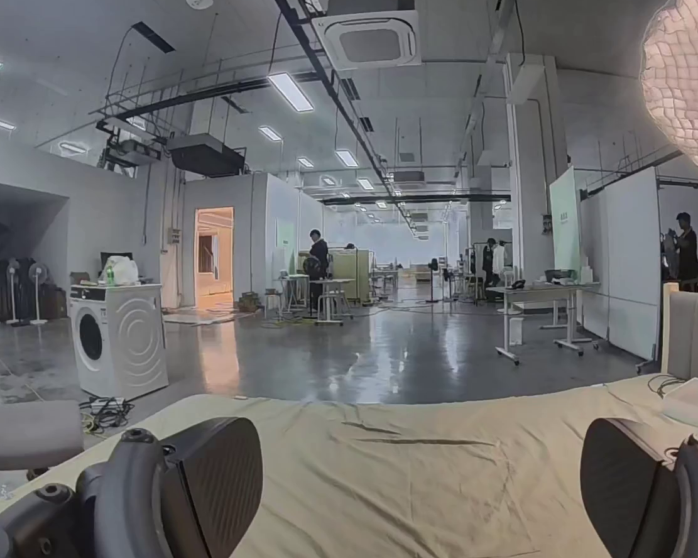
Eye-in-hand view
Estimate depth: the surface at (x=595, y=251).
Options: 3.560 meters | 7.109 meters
3.560 meters
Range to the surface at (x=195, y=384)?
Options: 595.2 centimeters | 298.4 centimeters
298.4 centimeters
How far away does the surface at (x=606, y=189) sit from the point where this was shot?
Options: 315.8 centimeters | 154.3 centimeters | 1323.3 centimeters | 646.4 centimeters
315.8 centimeters
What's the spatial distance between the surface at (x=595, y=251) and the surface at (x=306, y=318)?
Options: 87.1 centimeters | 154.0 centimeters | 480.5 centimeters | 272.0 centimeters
480.5 centimeters
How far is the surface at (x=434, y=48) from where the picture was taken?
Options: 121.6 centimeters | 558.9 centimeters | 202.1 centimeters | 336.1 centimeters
558.9 centimeters
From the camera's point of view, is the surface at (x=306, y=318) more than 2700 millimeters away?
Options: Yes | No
Yes
